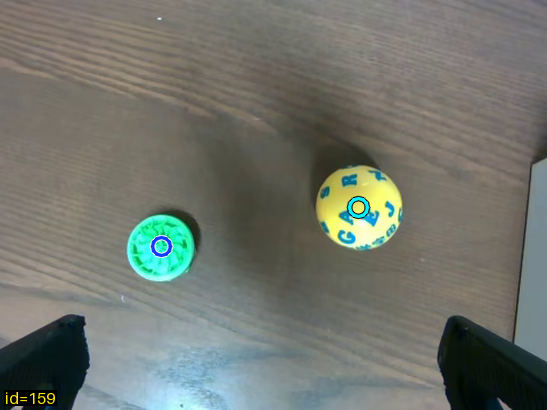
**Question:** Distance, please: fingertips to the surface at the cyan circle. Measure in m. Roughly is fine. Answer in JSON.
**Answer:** {"answer_m": 0.18}

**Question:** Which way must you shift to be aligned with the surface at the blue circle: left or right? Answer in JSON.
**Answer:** {"answer": "left"}

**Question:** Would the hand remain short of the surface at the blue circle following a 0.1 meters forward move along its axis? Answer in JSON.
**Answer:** {"answer": true}

